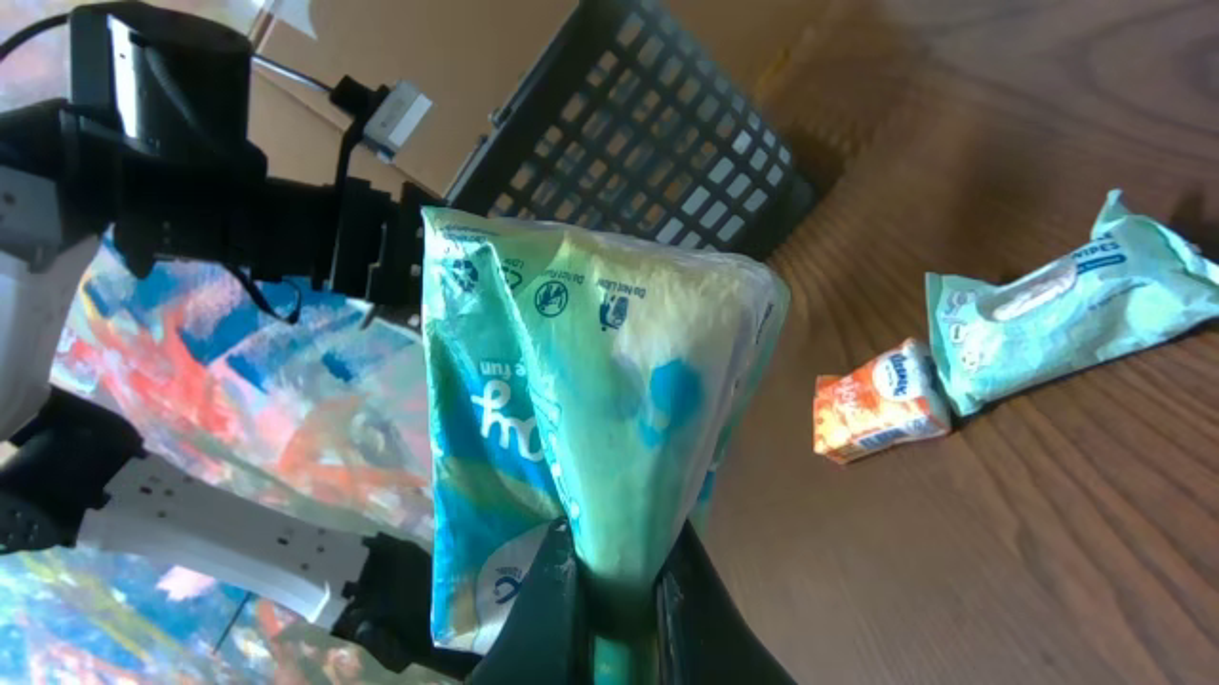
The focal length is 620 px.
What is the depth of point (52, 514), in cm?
42.1
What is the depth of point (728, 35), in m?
0.88
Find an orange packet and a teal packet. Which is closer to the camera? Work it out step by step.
Orange packet: at (879, 406), depth ≈ 33.9 cm
Teal packet: at (1115, 297), depth ≈ 26.1 cm
Compare the depths: 26.1 < 33.9
Answer: teal packet
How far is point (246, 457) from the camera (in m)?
1.16
